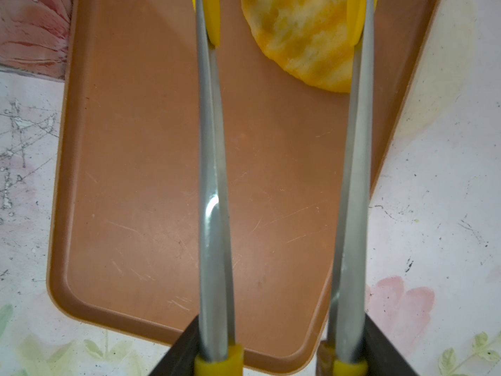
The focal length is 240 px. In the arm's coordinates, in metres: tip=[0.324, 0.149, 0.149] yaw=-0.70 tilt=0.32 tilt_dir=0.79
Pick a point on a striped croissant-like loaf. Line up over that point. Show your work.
Striped croissant-like loaf: at (296, 14)
Going straight down, the gripper lands at: (275, 226)
Error right in the picture ≈ 0.012 m
Error up in the picture ≈ 0.146 m
Picture right, in the arm's axes = (cos(yaw), sin(yaw)) = (cos(-0.70), sin(-0.70)) = (0.765, -0.644)
Picture up, in the arm's axes = (-sin(yaw), cos(yaw)) = (0.644, 0.765)
Move = error right × picture right + error up × picture up = 0.012 × (0.765, -0.644) + 0.146 × (0.644, 0.765) = (0.103, 0.104) m
Target = tip + move = (0.324, 0.149) + (0.103, 0.104) = (0.427, 0.253) m
Distance to move = √(0.103² + 0.104²) = 0.146 m
Lined up before moving (within 0.02 m)? 0.146 ≥ 0.02, so no
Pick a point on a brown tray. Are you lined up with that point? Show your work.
Brown tray: at (124, 236)
Going straight down, the gripper lands at: (275, 226)
Error right in the picture ≈ -0.145 m
Error up in the picture ≈ -0.011 m
Picture right, in the arm's axes = (cos(yaw), sin(yaw)) = (cos(-0.70), sin(-0.70)) = (0.765, -0.644)
Picture up, in the arm's axes = (-sin(yaw), cos(yaw)) = (0.644, 0.765)
Move = error right × picture right + error up × picture up = -0.145 × (0.765, -0.644) + (-0.011) × (0.644, 0.765) = (-0.118, 0.085) m
Target = tip + move = (0.324, 0.149) + (-0.118, 0.085) = (0.206, 0.234) m
Distance to move = √((-0.118)² + 0.085²) = 0.145 m
Lined up (within 0.02 m)? 0.145 ≥ 0.02, so no
